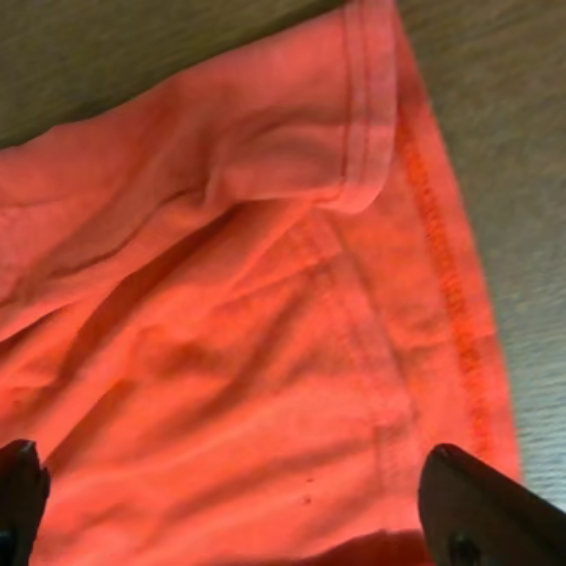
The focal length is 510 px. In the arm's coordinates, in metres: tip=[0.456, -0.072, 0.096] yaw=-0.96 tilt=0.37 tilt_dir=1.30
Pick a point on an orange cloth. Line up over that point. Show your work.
Orange cloth: at (118, 297)
Going straight down, the gripper lands at: (295, 337)
Offset right in the picture ≈ -0.070 m
Offset up in the picture ≈ 0.012 m
Picture right, in the arm's axes = (cos(yaw), sin(yaw)) = (cos(-0.96), sin(-0.96)) = (0.574, -0.819)
Picture up, in the arm's axes = (-sin(yaw), cos(yaw)) = (0.819, 0.574)
Move = offset right * picture right + offset up * picture up = -0.070 * (0.574, -0.819) + 0.012 * (0.819, 0.574) = (-0.030, 0.064) m
Goal = tip + move = (0.456, -0.072) + (-0.030, 0.064) = (0.426, -0.008) m
Distance to move = sqrt((-0.030)^2 + 0.064^2) = 0.071 m
Lined up to begin with (within 0.02 m)? 0.071 >= 0.02, so no
